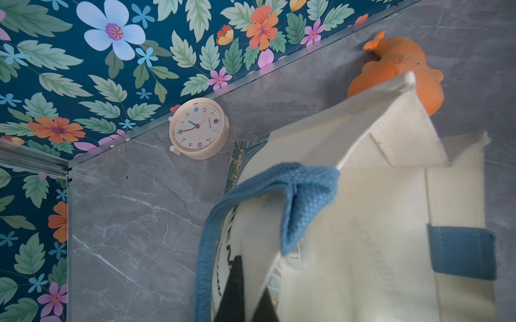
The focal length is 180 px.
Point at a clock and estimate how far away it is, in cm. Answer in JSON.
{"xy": [199, 122], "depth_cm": 39.0}
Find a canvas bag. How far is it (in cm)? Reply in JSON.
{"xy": [357, 272], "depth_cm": 21.6}
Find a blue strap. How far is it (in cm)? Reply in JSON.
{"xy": [461, 246], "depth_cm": 16.7}
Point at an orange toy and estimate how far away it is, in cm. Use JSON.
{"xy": [402, 55], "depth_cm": 28.7}
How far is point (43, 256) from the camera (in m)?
0.402
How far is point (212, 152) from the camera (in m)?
0.383
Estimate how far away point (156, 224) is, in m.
0.374
